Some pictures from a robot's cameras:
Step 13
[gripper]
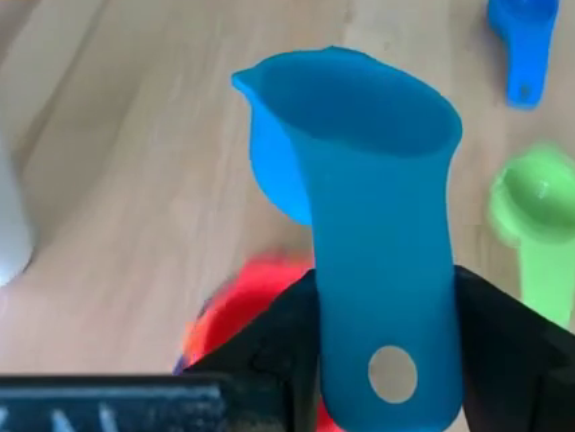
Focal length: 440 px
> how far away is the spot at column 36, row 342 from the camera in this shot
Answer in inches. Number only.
9.7
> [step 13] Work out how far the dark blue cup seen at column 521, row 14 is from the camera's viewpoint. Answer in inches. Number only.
13.7
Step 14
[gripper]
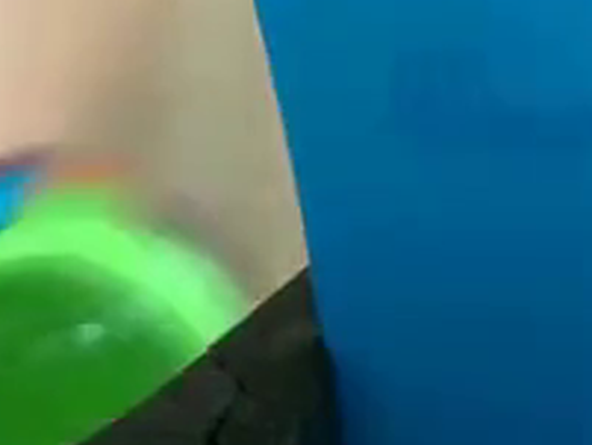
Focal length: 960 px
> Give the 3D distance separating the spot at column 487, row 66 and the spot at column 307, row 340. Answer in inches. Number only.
1.0
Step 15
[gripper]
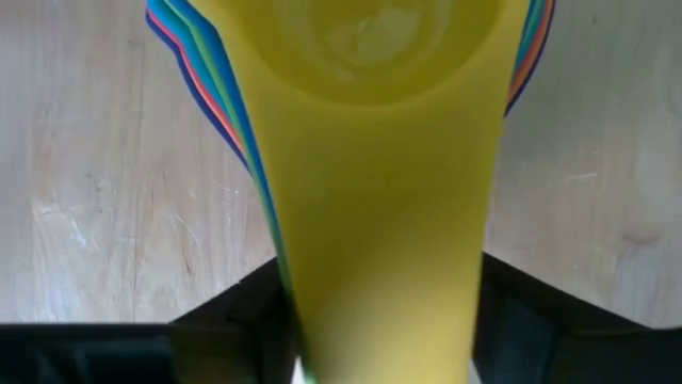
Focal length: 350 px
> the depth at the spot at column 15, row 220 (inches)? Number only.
5.7
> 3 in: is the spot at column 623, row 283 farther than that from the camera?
yes
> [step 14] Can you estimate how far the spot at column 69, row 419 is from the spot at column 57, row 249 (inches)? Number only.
1.4
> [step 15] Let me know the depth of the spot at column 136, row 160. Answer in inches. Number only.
5.4
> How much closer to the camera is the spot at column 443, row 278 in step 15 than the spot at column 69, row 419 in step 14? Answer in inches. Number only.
4.9
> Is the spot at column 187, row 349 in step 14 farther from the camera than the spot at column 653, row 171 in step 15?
yes
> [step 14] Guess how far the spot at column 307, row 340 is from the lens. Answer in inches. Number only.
3.1
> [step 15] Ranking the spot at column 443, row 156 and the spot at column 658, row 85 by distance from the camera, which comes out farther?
spot at column 658, row 85
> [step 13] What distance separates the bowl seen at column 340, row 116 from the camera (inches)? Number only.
4.5
